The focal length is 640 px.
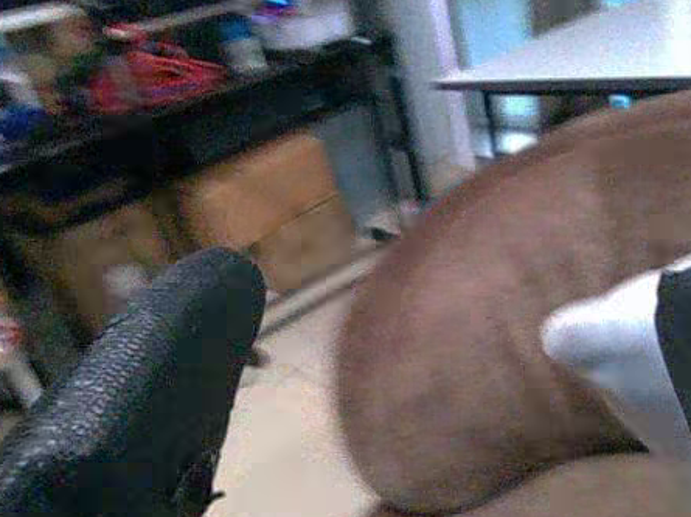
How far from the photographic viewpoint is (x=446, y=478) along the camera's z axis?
661 millimetres

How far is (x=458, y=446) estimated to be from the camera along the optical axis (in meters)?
0.65

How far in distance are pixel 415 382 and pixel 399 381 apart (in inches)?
0.63

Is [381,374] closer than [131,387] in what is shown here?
No

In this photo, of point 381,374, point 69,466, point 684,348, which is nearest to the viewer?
point 69,466

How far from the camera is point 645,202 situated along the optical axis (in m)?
0.62

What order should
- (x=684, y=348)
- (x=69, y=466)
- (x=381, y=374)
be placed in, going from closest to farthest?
(x=69, y=466)
(x=684, y=348)
(x=381, y=374)

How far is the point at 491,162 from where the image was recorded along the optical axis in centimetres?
73.0

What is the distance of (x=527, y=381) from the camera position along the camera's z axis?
2.165 ft

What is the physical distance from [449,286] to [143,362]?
0.59m

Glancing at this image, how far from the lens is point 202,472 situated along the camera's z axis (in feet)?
0.26

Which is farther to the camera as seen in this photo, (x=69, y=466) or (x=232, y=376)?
(x=232, y=376)

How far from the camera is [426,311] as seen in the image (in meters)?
0.64

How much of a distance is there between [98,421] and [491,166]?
69.6 cm

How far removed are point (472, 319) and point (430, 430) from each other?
0.397ft

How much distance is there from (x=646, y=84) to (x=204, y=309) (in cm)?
82.6

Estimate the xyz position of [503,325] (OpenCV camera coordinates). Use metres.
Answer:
(0.165, 0.070, 0.650)

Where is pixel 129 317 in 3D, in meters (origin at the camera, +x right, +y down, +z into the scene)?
(-0.024, 0.007, 0.074)

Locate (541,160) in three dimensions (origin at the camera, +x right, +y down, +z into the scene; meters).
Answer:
(0.218, -0.109, 0.686)

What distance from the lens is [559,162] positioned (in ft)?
2.21

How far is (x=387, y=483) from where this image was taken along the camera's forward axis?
66.8cm

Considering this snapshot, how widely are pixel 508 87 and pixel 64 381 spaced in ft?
3.11

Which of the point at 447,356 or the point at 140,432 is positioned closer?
the point at 140,432
